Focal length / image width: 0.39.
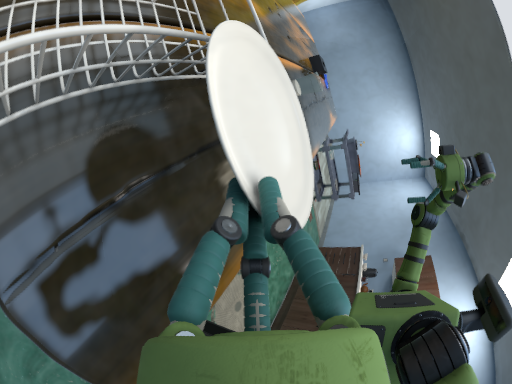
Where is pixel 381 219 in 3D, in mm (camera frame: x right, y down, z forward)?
(2658, 582, 3616)

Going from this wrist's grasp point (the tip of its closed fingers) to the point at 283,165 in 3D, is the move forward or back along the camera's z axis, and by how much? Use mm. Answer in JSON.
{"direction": "forward", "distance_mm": 65}

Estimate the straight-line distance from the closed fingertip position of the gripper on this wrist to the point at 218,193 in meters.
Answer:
0.202

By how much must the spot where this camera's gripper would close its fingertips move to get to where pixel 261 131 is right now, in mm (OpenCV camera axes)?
(6, -56, 32)

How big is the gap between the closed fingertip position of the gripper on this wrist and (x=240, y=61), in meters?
0.116

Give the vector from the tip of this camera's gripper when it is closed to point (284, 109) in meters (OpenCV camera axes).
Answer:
(0.036, -0.105, 0.093)

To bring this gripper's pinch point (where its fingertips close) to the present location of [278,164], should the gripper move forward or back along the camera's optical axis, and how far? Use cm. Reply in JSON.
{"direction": "forward", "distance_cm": 5.4}

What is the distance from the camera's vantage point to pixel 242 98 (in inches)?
5.55

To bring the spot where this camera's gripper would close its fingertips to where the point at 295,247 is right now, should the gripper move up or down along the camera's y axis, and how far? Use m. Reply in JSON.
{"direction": "down", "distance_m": 0.017}

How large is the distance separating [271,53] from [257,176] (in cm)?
15.4

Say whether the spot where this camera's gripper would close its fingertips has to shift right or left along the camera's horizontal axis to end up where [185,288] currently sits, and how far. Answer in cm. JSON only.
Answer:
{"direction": "left", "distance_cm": 2.2}

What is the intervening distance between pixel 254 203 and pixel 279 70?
0.601 feet

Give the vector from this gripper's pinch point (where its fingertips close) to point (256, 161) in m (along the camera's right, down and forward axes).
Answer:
(0.002, -0.028, 0.017)

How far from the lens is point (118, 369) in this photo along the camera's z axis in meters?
0.126

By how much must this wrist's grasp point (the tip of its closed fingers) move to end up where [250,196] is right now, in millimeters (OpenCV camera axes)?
(-2, -3, -22)

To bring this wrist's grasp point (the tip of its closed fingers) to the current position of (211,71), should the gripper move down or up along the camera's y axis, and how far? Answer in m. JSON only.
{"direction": "up", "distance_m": 0.070}

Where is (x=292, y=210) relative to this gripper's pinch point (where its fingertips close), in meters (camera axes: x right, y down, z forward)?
(0.035, 0.011, 0.052)

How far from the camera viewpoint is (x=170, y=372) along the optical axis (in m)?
0.026

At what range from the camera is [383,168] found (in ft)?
15.870

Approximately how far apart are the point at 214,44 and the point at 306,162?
7.12 inches
